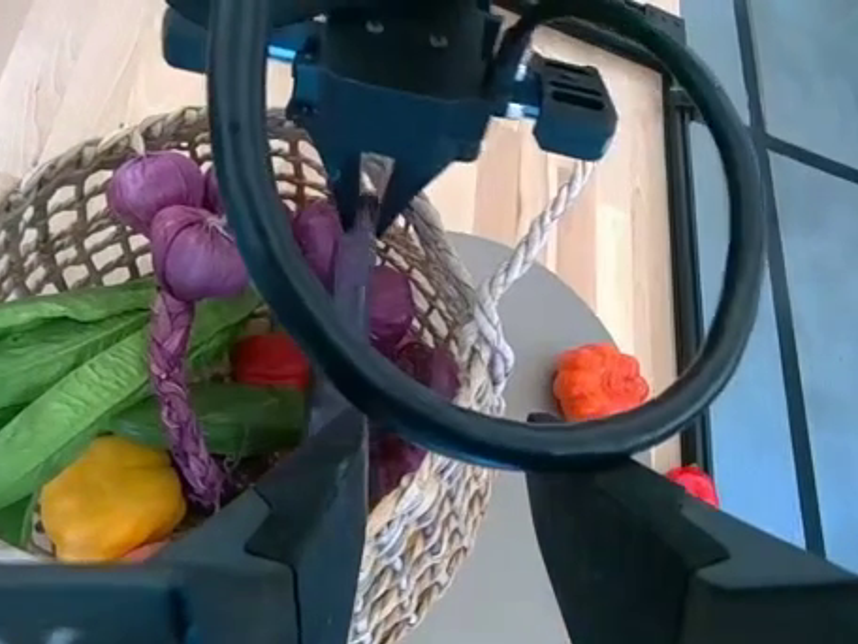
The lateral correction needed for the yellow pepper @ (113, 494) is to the left.
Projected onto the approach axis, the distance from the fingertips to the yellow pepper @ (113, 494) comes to 7.8 inches.
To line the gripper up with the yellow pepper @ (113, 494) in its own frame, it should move 6.5 inches left and 6.0 inches down.
